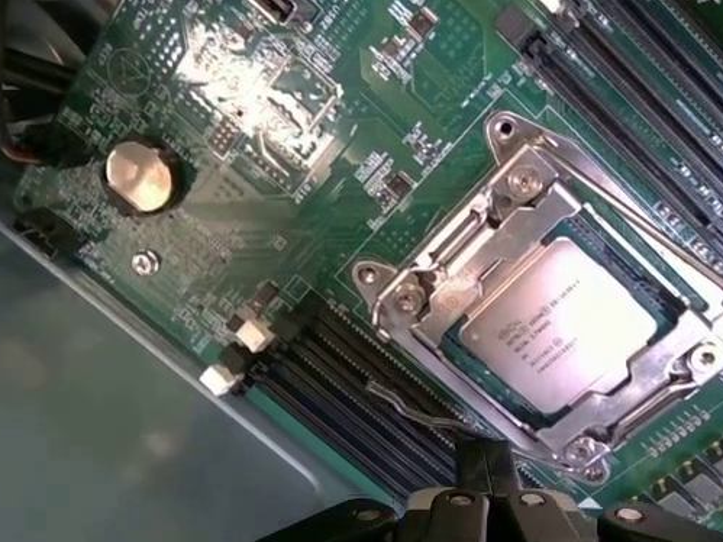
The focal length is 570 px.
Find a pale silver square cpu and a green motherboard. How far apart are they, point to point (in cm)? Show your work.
Pale silver square cpu: pixel (565, 332), depth ~ 15.7 cm
Green motherboard: pixel (309, 102), depth ~ 15.2 cm
Gap in the image plane ~ 9.3 cm
Depth gap = 15.7 - 15.2 = 0.5 cm
Distance = sqrt(gap in the image plane**2 + depth gap**2) = sqrt(9.3**2 + 0.5**2) = 9.3 cm
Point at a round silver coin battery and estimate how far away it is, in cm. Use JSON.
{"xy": [139, 174], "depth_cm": 16.0}
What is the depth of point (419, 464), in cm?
18.6
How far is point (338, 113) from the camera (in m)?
0.152
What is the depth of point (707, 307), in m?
0.154
